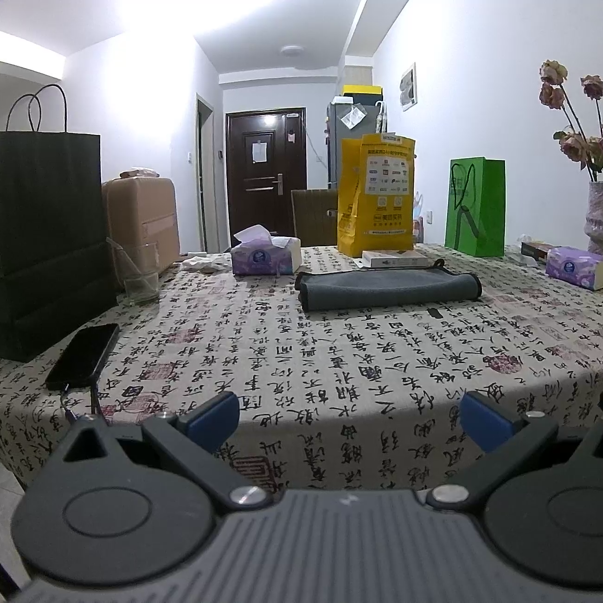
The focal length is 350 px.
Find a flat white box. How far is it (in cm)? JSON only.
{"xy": [397, 258], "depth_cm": 73.1}
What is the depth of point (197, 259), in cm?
79.0
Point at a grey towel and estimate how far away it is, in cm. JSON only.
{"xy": [388, 290], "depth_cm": 50.8}
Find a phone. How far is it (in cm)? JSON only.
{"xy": [81, 355], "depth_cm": 32.9}
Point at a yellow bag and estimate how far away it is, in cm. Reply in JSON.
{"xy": [376, 202], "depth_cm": 79.1}
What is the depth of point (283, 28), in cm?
268.2
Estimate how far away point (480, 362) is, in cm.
34.6
